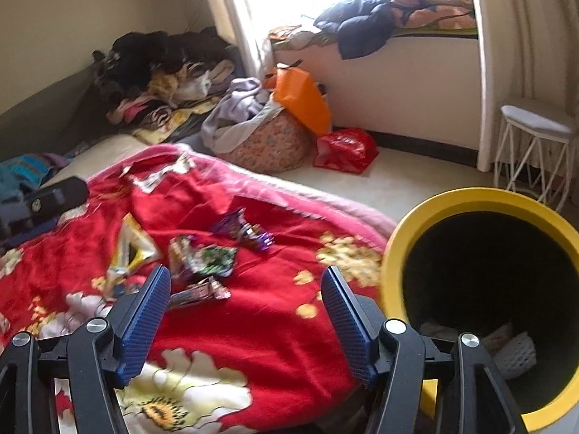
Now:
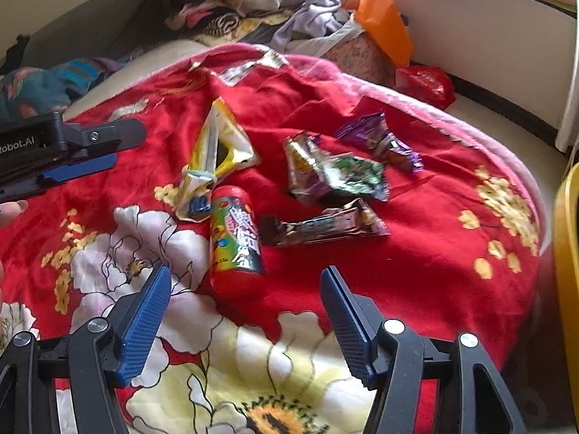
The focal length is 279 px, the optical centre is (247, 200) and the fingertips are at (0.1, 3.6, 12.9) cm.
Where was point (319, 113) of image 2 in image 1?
[201, 214]
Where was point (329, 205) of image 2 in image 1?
[192, 282]
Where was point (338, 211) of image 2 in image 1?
[194, 286]
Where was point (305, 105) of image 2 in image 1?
[193, 209]
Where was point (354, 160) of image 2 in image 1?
[216, 249]
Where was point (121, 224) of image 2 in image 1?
[71, 305]
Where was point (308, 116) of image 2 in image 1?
[194, 217]
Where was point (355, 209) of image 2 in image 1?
[206, 283]
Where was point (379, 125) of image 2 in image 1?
[237, 220]
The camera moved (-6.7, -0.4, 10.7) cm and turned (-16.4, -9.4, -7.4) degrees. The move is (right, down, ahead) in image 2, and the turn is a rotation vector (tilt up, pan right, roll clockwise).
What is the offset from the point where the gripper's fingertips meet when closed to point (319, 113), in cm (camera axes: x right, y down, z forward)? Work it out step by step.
In image 1: (201, 214)
Lens distortion: small
Corrected for the turn = (201, 214) rotated by (16.4, 9.4, 7.4) degrees = (251, 130)
Parallax in x = 251 - 319 = -68 px
Pixels from centre = 251 - 247 = 4 px
Depth = (focal length × move right - pixels from centre × move ahead) / parallax = (279 × (-6.7) - 4 × 10.7) / (-68) = (-1869.3 - 42.8) / (-68) = -1912.1 / (-68) = 28.1 cm
Right of the camera ≈ 7.8 cm
Down from the camera ≈ -9.3 cm
Offset = (right, down, depth) - fingertips = (7.8, -9.3, 28.1) - (0.1, 3.6, 12.9) = (7.7, -12.9, 15.2) cm
Is that point where the fingertips would close? no
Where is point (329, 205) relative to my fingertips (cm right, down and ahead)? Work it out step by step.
In image 1: (192, 282)
Lens distortion: small
Corrected for the turn = (192, 282) rotated by (16.4, 9.4, 7.4) degrees = (235, 195)
Parallax in x = 235 - 329 = -94 px
Pixels from centre = 235 - 247 = -12 px
Depth = (focal length × move right - pixels from centre × move ahead) / parallax = (279 × (-6.7) - (-12) × 10.7) / (-94) = (-1869.3 - (-128.4)) / (-94) = -1740.9 / (-94) = 18.5 cm
Right of the camera ≈ 5.7 cm
Down from the camera ≈ 0.3 cm
Offset = (right, down, depth) - fingertips = (5.7, 0.3, 18.5) - (0.1, 3.6, 12.9) = (5.6, -3.3, 5.6) cm
Is that point where the fingertips would close? no
